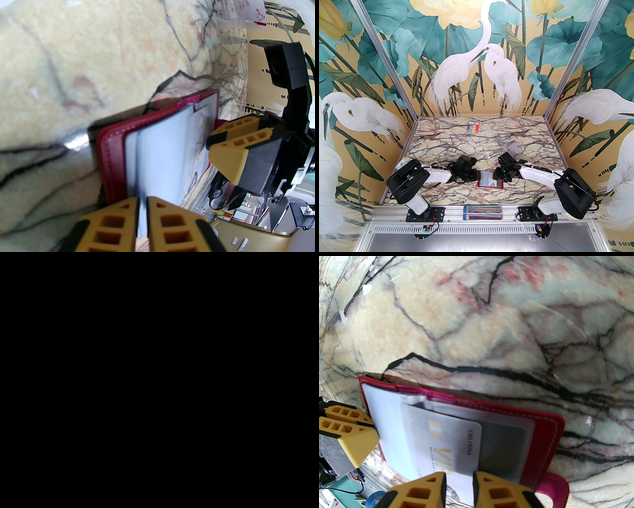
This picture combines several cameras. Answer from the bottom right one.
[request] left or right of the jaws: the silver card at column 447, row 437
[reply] left
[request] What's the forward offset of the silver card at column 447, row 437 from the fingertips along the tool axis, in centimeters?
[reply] roughly 0.9 centimeters
